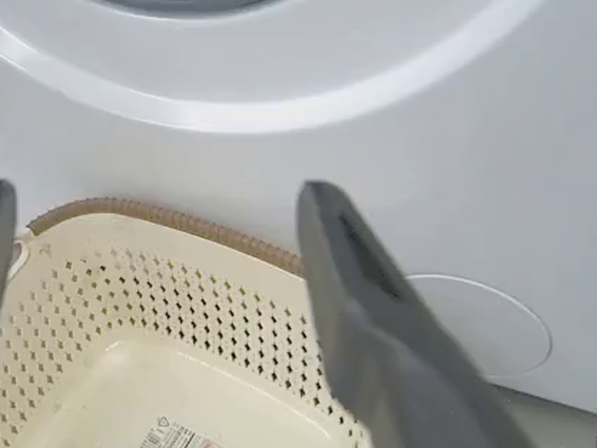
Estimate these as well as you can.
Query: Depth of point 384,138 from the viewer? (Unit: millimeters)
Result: Approx. 416 mm.
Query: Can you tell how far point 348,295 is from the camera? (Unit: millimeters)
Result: Approx. 92 mm.
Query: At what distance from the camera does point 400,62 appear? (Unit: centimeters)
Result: Approx. 39.4 cm.
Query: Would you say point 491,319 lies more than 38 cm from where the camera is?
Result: Yes.
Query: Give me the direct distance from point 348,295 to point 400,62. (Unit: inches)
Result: Approx. 12.6 in.
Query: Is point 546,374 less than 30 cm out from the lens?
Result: No.
